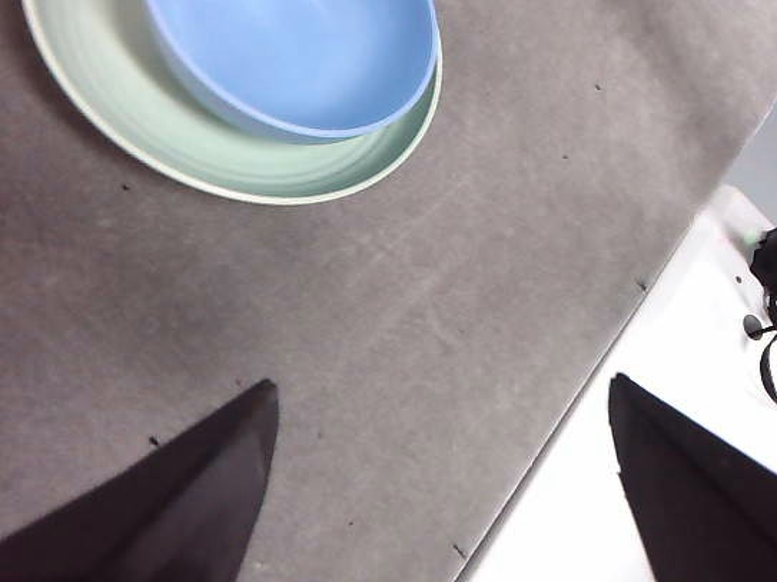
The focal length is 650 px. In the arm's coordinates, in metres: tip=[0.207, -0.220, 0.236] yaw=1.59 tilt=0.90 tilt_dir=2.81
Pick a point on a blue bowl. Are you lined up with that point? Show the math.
Blue bowl: pixel (289, 3)
Where the gripper would land, going straight down: (261, 501)
Error right in the image ≈ -0.021 m (measured in the arm's xy plane; from this camera angle, the point appears right of the landing spot)
Error up in the image ≈ 0.275 m
Image right, in the arm's axes = (cos(yaw), sin(yaw)) = (cos(1.59), sin(1.59)) = (-0.019, 1.000)
Image up, in the arm's axes = (-sin(yaw), cos(yaw)) = (-1.000, -0.019)
Move = error right · image right + error up · image up = -0.021 · (-0.019, 1.000) + 0.275 · (-1.000, -0.019) = (-0.275, -0.026) m
Goal = tip + move = (0.207, -0.220) + (-0.275, -0.026) = (-0.068, -0.246) m
Length of the move = √((-0.275)² + (-0.026)²) = 0.276 m
Lined up (within 0.02 m)? 0.276 ≥ 0.02, so no
